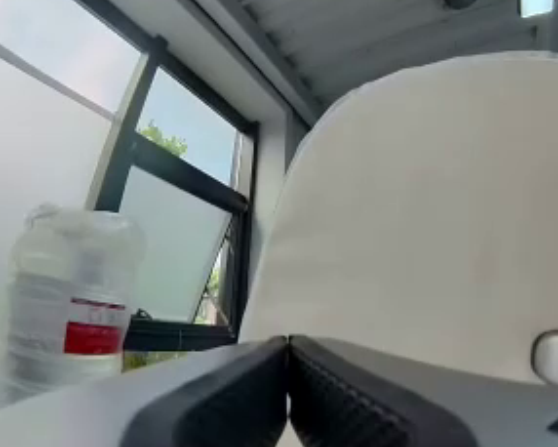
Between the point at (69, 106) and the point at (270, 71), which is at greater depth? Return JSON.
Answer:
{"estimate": "point at (270, 71)"}
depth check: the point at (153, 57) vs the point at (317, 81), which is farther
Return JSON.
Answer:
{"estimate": "point at (317, 81)"}
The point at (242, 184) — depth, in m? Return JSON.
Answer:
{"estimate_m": 1.99}
